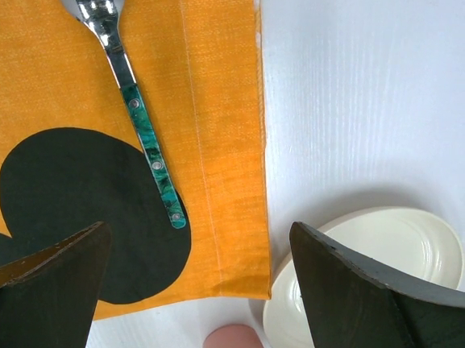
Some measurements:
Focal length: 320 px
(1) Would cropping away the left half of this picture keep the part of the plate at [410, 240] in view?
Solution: yes
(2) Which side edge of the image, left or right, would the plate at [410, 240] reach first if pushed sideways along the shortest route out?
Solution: right
